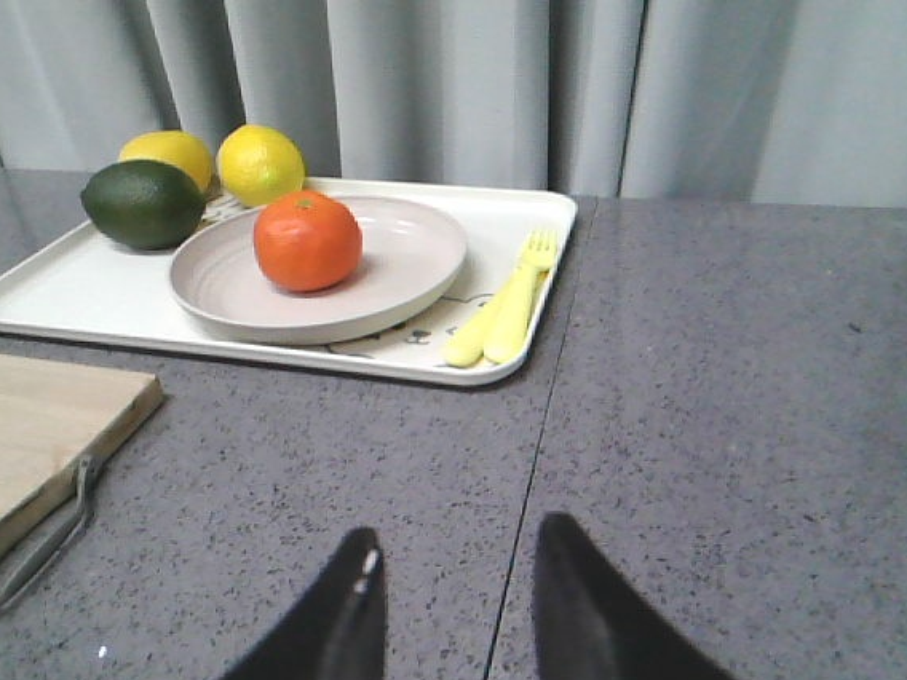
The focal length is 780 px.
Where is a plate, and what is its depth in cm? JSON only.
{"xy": [414, 243], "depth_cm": 59.6}
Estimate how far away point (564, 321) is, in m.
0.496
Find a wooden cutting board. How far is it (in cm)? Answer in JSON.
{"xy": [23, 415], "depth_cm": 41.0}
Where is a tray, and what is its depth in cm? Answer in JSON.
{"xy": [87, 288], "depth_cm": 56.2}
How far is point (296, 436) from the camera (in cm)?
40.9
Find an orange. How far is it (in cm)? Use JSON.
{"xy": [307, 238], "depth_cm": 50.0}
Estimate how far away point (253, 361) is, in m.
0.476
